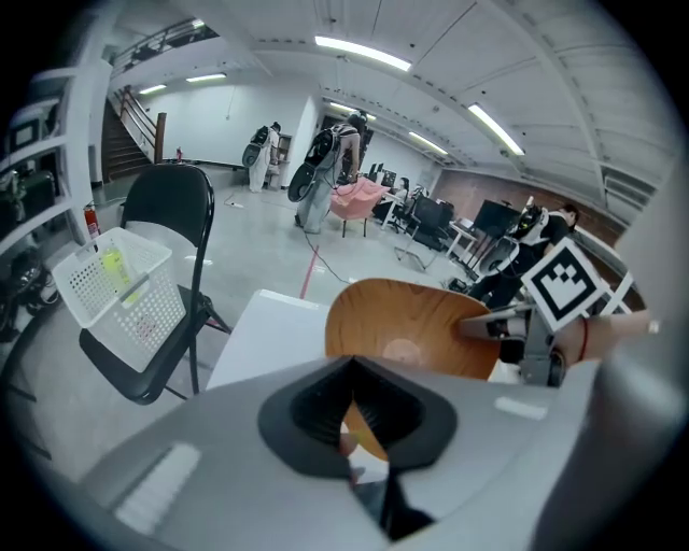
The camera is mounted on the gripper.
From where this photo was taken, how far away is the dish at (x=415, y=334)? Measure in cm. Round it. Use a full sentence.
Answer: Along the camera's viewing axis, the dish at (x=415, y=334) is 25 centimetres out.
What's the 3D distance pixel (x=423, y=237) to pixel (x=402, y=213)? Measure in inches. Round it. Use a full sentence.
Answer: Pixel (x=402, y=213) lies at a distance from pixel (x=423, y=237) of about 61 inches.
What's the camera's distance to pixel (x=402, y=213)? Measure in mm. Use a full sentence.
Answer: From where the picture was taken, pixel (x=402, y=213) is about 3475 millimetres away.
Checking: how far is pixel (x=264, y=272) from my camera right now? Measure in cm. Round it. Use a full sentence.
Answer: Pixel (x=264, y=272) appears at a camera distance of 120 centimetres.
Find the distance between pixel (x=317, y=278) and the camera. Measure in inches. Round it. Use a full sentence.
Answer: The range from the camera to pixel (x=317, y=278) is 54 inches.
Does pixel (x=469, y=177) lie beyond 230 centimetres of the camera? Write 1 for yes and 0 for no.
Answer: 1
